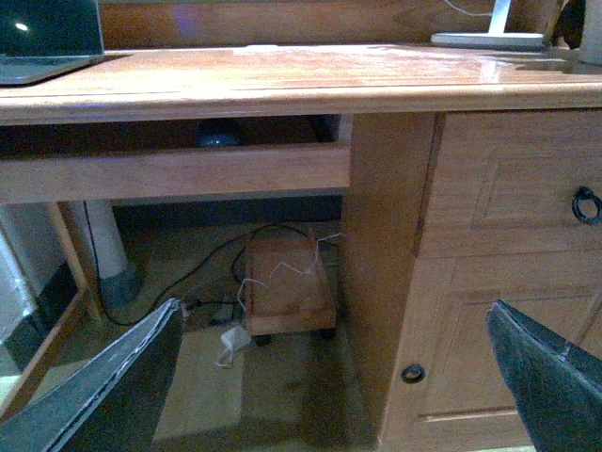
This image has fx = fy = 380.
3D distance between the wooden box @ (286, 287) and the drawer cabinet @ (508, 236):
76cm
depth of the wooden box @ (286, 287):
116cm
the surface at (301, 332) depth:
110cm
the drawer cabinet @ (508, 236) camera depth:
49cm
closer one (the surface at (72, 311), the surface at (478, 194)):
The surface at (478, 194)
